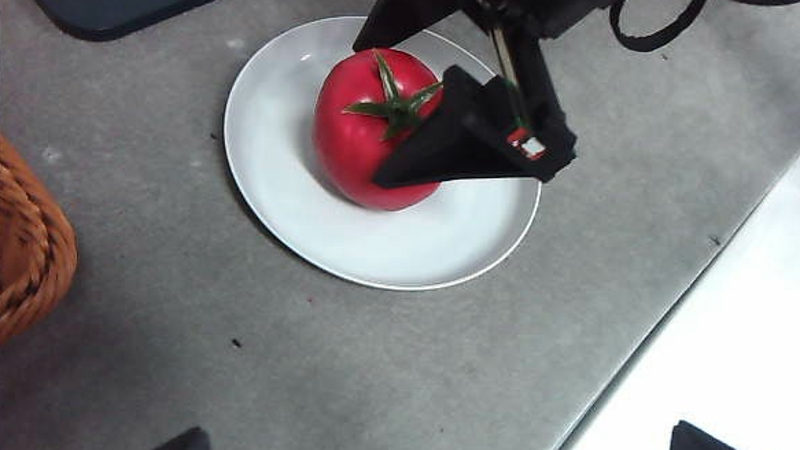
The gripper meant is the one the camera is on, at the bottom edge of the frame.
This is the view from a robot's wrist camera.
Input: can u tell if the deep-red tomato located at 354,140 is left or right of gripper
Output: left
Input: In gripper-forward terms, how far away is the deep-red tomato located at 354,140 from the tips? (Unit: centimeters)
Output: 22.2
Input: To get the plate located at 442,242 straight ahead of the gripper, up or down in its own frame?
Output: down
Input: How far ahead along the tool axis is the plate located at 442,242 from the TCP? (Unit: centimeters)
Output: 24.9
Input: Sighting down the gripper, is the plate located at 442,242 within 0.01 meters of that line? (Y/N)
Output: N
